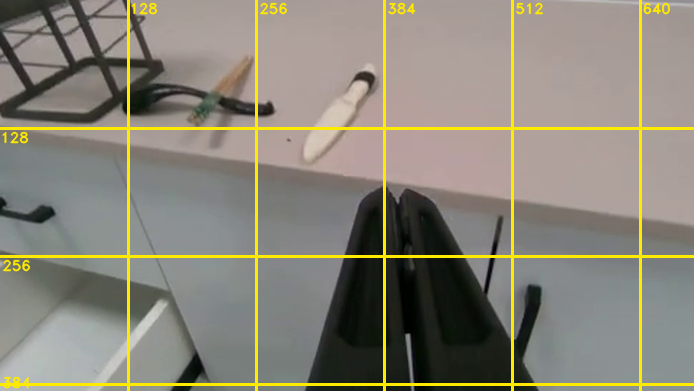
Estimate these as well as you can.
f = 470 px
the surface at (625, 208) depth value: 14.0 inches
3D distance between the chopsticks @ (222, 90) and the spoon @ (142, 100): 3.3 inches
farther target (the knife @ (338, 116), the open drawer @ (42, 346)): the open drawer
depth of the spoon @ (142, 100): 19.9 inches
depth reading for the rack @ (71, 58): 24.4 inches
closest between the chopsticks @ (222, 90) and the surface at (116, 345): the chopsticks @ (222, 90)
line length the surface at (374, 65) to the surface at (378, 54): 1.7 inches
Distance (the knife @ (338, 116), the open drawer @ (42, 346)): 26.2 inches
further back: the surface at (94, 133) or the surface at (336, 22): the surface at (336, 22)
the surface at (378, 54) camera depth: 25.0 inches
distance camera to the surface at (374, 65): 23.6 inches
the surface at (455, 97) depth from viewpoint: 20.2 inches
